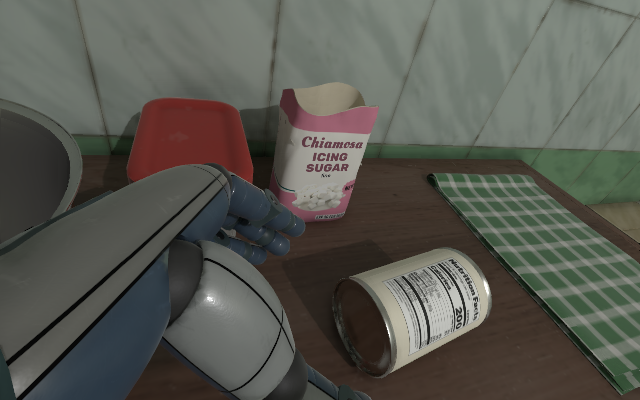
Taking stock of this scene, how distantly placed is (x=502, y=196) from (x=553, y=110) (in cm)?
24.2

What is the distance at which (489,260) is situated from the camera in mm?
390

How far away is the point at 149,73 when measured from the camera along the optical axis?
0.36m

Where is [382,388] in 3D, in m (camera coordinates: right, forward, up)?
(0.049, 0.245, -0.148)

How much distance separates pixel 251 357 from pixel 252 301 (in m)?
0.01

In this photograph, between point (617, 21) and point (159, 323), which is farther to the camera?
point (617, 21)

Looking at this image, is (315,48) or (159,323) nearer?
(159,323)

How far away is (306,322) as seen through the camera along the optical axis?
0.28 metres

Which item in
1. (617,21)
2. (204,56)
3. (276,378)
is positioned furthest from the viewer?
(617,21)

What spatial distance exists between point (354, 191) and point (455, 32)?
0.27 meters

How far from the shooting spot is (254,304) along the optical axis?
0.271 feet

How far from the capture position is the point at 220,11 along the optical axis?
13.58 inches

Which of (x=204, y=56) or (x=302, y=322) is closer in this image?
(x=302, y=322)

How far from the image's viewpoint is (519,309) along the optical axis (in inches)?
13.27

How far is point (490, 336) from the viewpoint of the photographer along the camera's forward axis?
30.3 centimetres

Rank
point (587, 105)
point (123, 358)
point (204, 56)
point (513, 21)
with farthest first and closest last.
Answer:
1. point (587, 105)
2. point (513, 21)
3. point (204, 56)
4. point (123, 358)

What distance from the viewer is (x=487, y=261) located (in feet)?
1.27

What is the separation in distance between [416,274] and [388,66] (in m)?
0.32

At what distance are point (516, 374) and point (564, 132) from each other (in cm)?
59.1

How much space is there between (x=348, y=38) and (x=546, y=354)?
0.41 meters

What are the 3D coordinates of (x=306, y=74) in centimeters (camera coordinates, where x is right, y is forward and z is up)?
(-1.8, 41.8, 16.8)

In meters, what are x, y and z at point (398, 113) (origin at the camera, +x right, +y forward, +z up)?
(0.126, 0.502, 0.139)

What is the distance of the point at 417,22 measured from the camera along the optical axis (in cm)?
41.8
